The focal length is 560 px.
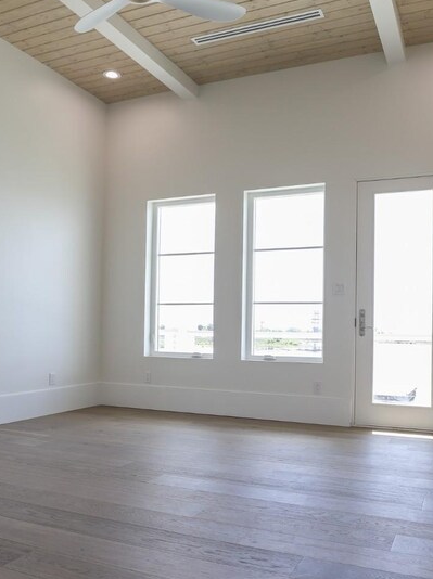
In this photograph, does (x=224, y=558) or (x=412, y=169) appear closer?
(x=224, y=558)

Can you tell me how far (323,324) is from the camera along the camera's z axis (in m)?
5.26

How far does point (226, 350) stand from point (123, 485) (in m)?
2.54

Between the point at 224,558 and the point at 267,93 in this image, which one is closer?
the point at 224,558

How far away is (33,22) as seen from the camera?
4.91 metres

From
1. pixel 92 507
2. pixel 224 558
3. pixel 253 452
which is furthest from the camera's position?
pixel 253 452

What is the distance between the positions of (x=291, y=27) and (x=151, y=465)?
374 centimetres

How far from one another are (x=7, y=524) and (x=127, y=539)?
24.1 inches

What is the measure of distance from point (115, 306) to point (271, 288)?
6.11 ft

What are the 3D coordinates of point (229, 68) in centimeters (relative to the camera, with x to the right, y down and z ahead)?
(13, -226, 563)

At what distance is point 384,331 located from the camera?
5025mm

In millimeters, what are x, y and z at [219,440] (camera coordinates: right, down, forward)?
(32, 1168, 4496)

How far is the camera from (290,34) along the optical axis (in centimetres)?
489

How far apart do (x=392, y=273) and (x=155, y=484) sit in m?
2.84

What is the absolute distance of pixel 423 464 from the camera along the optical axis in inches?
148

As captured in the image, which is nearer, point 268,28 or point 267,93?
point 268,28

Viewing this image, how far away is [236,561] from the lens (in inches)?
91.1

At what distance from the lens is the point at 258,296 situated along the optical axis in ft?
18.8

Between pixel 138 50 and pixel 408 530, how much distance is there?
4.41 meters

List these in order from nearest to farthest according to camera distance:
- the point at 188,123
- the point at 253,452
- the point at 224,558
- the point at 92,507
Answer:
1. the point at 224,558
2. the point at 92,507
3. the point at 253,452
4. the point at 188,123

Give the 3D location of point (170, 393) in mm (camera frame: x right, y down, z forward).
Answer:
(-464, 1064, 5996)

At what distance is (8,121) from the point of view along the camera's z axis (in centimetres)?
530

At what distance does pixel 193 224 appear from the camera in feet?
20.1
